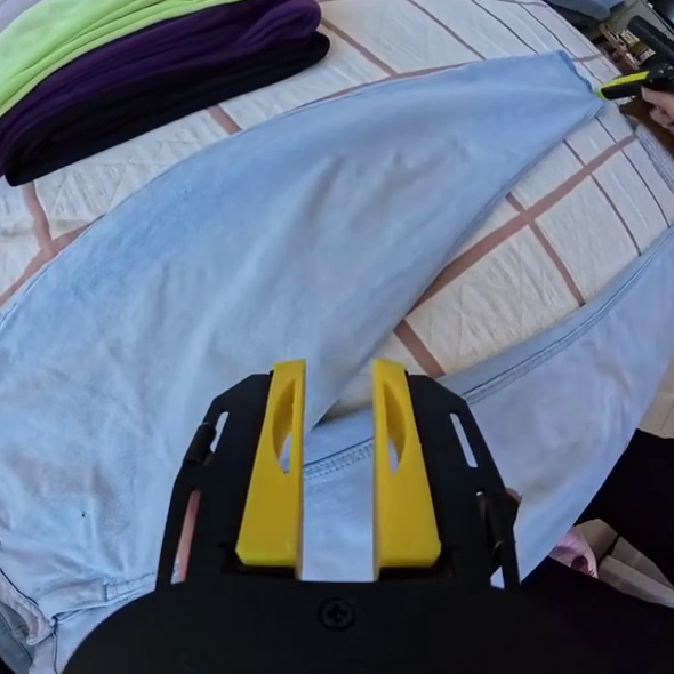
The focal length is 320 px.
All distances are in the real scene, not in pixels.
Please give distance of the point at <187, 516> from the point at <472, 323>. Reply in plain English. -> approx 23.2 centimetres
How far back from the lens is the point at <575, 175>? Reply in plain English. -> Its depth is about 30.2 centimetres.
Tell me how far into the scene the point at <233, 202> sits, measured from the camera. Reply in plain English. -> 21.9 centimetres from the camera.
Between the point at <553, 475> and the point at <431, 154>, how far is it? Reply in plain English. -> Roughly 30.3 centimetres.
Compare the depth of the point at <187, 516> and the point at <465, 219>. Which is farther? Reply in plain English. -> The more distant is the point at <465, 219>.
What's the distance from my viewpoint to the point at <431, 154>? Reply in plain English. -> The depth is 25.9 centimetres.
